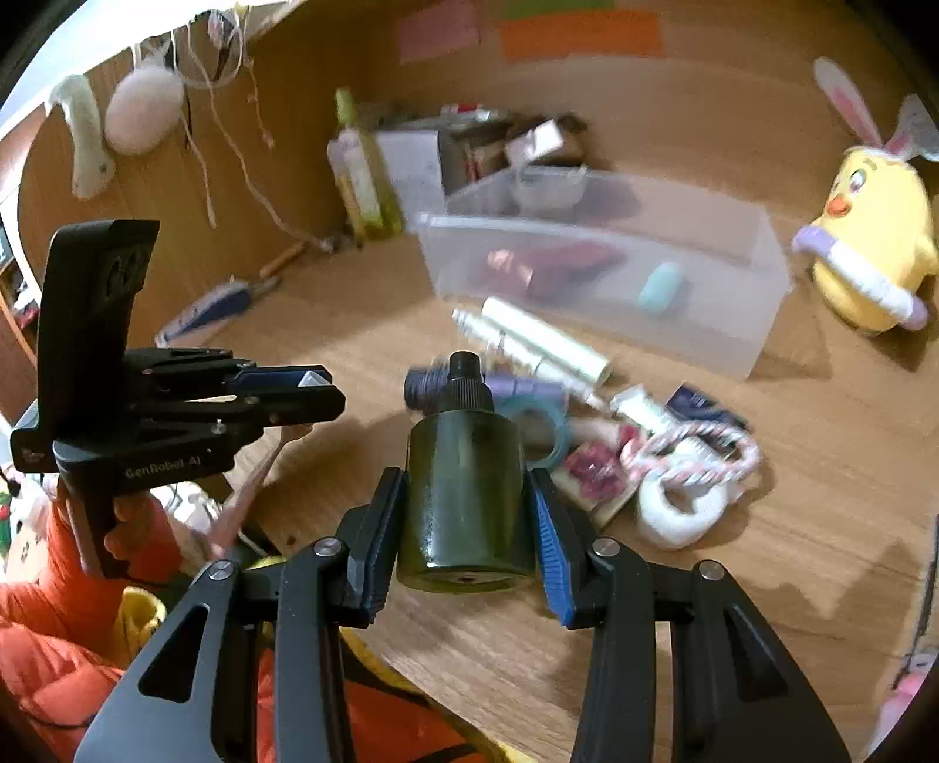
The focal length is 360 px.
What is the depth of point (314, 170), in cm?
44.9
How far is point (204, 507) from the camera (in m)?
0.538
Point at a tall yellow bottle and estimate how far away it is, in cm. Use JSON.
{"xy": [376, 215], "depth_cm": 42.3}
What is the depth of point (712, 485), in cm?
11.9
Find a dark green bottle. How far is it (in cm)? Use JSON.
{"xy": [468, 528], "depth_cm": 8.9}
